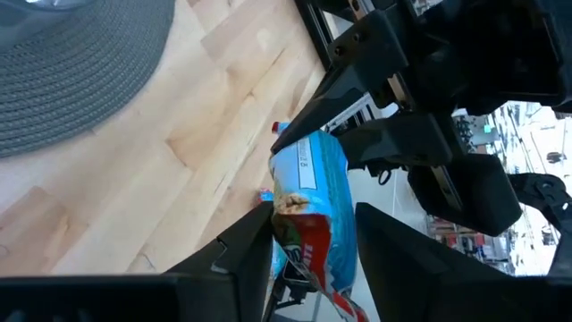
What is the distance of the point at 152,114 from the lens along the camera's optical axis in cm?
26.2

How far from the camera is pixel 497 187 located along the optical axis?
15.2 centimetres

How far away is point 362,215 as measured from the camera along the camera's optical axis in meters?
0.096

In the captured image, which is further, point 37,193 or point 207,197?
point 207,197

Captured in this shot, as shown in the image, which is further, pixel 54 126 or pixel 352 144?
pixel 54 126

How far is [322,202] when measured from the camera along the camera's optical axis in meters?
0.100

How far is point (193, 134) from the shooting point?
11.79 inches

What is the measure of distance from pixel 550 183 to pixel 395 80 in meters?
0.619

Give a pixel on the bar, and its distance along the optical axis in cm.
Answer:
[308, 197], 10.1 cm

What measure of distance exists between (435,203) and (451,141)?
54mm

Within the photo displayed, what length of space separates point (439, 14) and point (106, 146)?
0.778 feet

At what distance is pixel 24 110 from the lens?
7.22 inches

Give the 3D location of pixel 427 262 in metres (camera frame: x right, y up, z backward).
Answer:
(0.030, -0.022, -0.063)

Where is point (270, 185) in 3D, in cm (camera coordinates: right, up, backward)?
(-2.5, -3.0, -40.4)

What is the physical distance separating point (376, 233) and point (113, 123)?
228mm

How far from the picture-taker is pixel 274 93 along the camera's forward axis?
0.445 m

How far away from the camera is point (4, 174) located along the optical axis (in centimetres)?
17.2

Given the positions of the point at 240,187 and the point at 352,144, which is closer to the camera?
the point at 352,144
